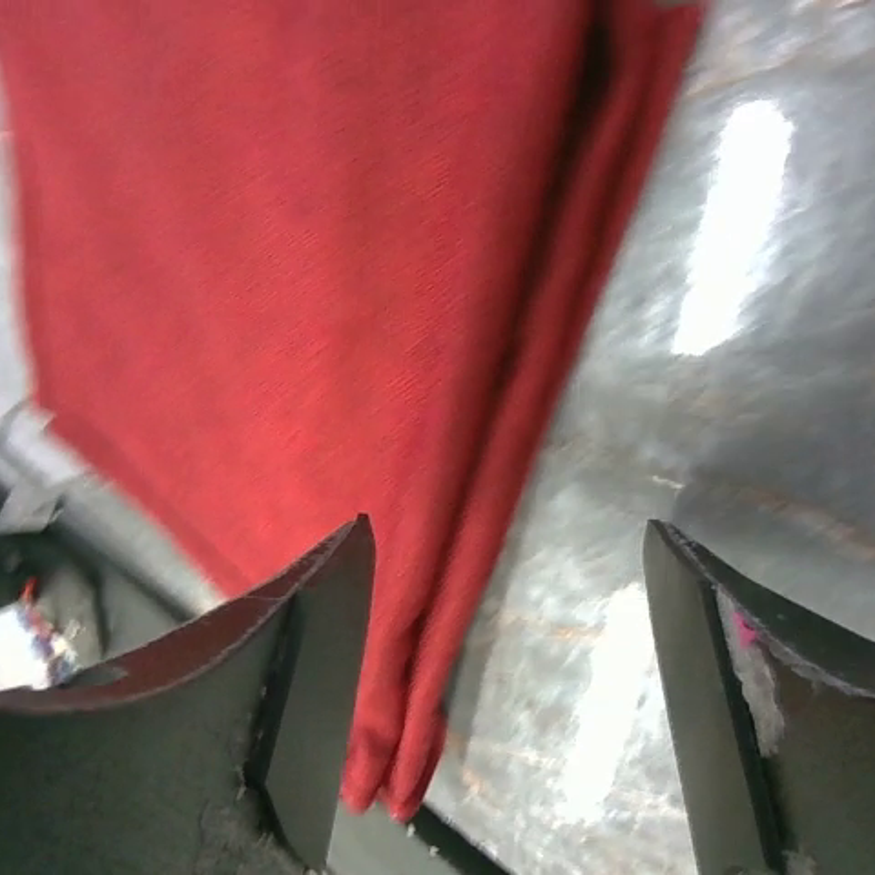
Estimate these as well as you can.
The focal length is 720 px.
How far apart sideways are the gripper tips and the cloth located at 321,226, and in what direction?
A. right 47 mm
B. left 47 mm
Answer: B
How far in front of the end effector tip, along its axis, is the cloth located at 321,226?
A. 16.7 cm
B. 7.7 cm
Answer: B
